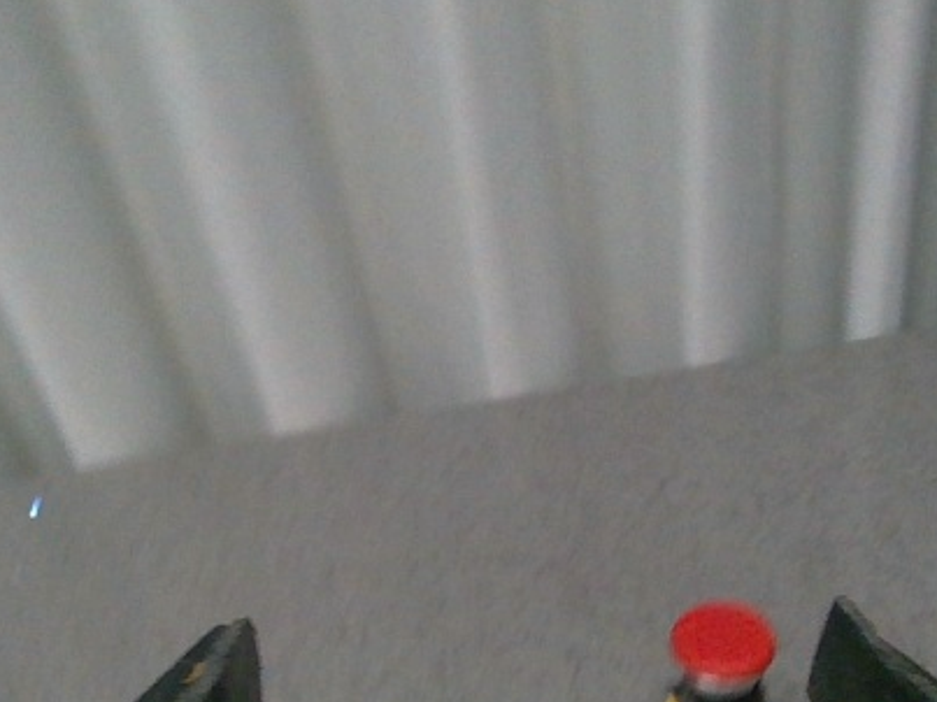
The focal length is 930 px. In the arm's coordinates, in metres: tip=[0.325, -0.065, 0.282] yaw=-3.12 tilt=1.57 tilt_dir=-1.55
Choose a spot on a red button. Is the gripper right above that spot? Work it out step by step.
Red button: pixel (721, 679)
Spot straight below the gripper: below the picture
Offset right in the picture ≈ 0.066 m
Offset up in the picture ≈ 0.167 m
Picture right, in the arm's axes = (cos(yaw), sin(yaw)) = (cos(-3.12), sin(-3.12)) = (-1.000, -0.022)
Picture up, in the arm's axes = (-sin(yaw), cos(yaw)) = (0.022, -1.000)
Move = offset right · picture right + offset up · picture up = 0.066 · (-1.000, -0.022) + 0.167 · (0.022, -1.000) = (-0.062, -0.168) m
New position = tip + move = (0.325, -0.065) + (-0.062, -0.168) = (0.263, -0.233) m
Distance to move = √((-0.062)² + (-0.168)²) = 0.179 m
Lined up (within 0.02 m)? 0.179 ≥ 0.02, so no
